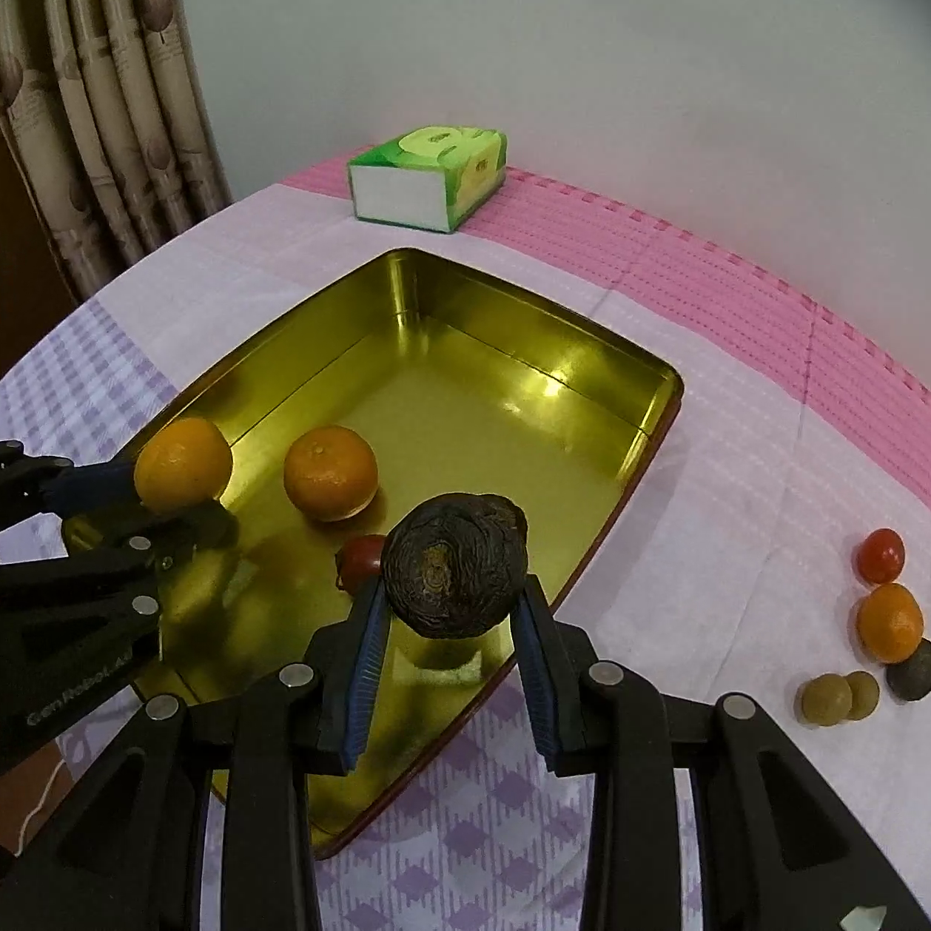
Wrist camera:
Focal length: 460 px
The estimated width of the wrinkled dark fruit at x=453, y=562 is 3.7cm.
A grasp on the small orange at x=330, y=468 requires a jaw opening of about 4.0cm.
